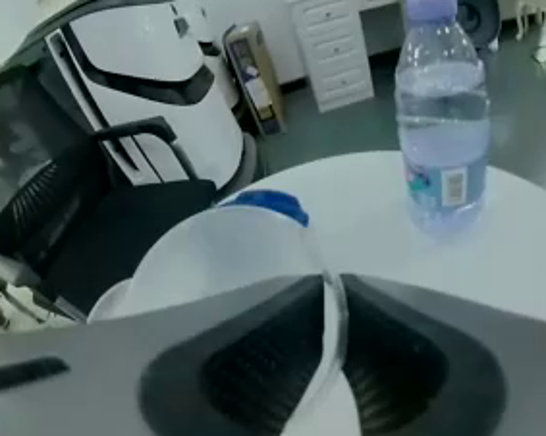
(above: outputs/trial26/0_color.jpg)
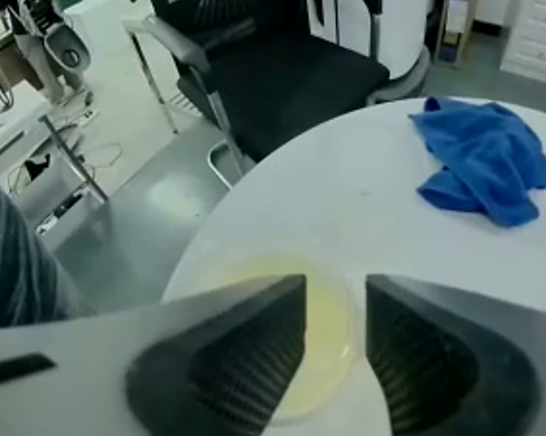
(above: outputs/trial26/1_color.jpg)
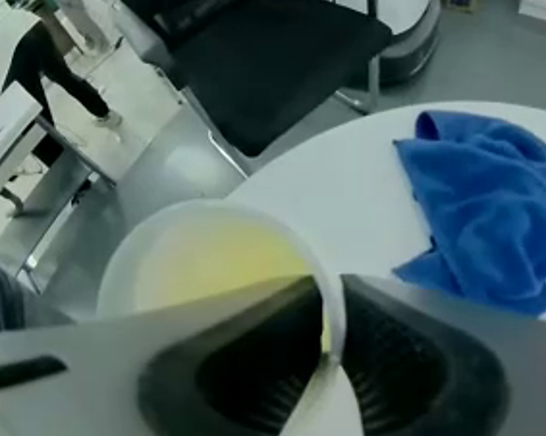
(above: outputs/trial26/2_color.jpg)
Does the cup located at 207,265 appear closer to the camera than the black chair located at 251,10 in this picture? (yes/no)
Yes.

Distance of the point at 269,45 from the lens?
Close to 0.62 m.

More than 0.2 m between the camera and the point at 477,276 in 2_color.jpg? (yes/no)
No.

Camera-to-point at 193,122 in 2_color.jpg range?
Approximately 1.29 m.

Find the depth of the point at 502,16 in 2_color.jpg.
I'd estimate 0.93 m.

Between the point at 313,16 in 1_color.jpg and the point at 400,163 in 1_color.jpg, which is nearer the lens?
Looks like the point at 400,163 in 1_color.jpg.

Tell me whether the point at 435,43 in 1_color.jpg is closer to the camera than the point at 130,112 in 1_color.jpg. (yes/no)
Yes.

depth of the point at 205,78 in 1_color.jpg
Roughly 0.49 m.

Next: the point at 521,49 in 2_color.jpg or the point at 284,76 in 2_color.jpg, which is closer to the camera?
The point at 284,76 in 2_color.jpg is nearer the lens.

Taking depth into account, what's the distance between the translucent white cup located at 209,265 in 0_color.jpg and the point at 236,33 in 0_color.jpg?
They're about 1.58 m apart.

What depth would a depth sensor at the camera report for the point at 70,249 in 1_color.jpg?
I'd estimate 1.19 m.

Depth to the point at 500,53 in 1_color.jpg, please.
1.28 m from the camera.

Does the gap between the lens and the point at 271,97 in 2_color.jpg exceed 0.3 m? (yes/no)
Yes.

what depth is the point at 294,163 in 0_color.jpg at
Around 1.54 m.

